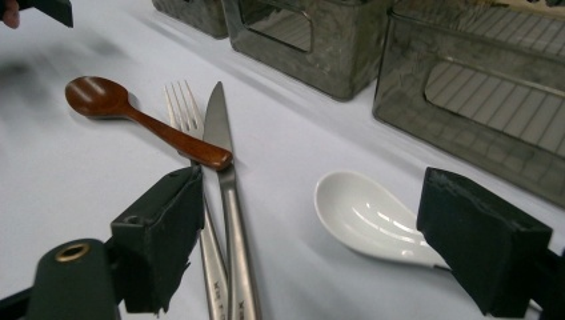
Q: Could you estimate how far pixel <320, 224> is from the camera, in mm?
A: 162 mm
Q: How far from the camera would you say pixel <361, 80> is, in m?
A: 0.228 m
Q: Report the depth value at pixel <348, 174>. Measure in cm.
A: 16.2 cm
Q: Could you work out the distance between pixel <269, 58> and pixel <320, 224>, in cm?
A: 16.6 cm
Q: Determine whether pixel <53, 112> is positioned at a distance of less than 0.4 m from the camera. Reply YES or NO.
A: YES
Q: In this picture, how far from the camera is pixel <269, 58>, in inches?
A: 10.3 in
